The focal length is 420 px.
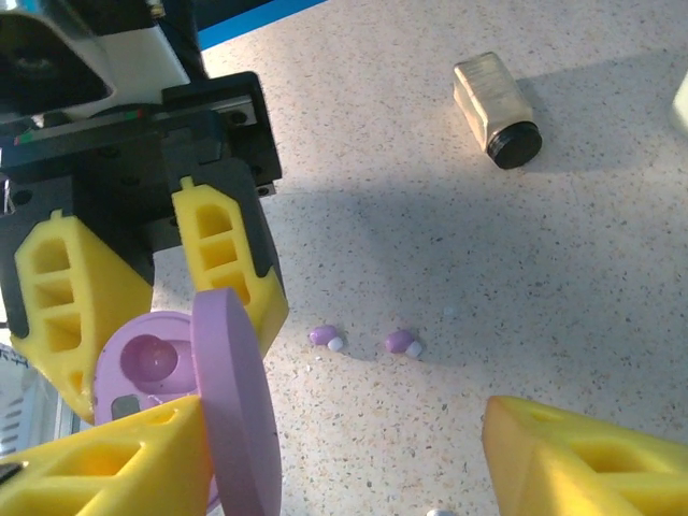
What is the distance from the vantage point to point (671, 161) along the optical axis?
13.33 inches

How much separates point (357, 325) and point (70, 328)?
23.1 cm

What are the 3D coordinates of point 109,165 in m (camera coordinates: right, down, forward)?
(-0.084, -0.035, 0.149)

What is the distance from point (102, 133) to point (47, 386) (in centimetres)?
34.8

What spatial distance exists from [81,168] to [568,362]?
0.306 metres

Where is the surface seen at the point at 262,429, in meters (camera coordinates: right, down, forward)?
(-0.019, 0.038, 0.096)

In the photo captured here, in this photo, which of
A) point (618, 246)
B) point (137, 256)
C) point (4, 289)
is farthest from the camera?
point (618, 246)

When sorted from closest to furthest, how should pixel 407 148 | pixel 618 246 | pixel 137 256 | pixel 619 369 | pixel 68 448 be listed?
pixel 68 448 < pixel 137 256 < pixel 619 369 < pixel 618 246 < pixel 407 148

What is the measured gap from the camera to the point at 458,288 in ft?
1.100

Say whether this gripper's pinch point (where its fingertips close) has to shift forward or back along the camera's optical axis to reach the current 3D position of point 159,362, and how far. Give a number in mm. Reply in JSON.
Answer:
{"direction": "forward", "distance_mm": 29}

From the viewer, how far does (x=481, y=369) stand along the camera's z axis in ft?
1.000

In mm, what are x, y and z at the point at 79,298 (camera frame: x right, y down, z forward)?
(-86, 12, 135)

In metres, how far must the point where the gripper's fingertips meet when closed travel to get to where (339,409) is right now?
0.236

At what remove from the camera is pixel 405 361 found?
0.321 meters

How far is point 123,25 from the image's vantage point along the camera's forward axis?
12.2 centimetres

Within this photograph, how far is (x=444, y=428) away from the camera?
293 mm

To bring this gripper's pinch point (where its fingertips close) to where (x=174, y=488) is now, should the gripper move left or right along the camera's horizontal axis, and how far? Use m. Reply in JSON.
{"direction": "left", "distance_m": 0.030}

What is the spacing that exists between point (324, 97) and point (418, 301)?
26.7cm

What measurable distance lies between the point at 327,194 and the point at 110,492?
0.366 meters

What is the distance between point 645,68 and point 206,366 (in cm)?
47.2

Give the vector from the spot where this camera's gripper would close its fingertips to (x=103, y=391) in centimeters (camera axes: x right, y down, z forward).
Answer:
(-6.9, 0.1, 2.3)

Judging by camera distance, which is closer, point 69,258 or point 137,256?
point 69,258

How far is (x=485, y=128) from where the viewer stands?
1.166 feet

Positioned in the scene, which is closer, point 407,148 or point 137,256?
point 137,256

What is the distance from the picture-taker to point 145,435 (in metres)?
0.072

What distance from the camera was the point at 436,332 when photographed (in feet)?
1.064

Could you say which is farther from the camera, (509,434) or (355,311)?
(355,311)
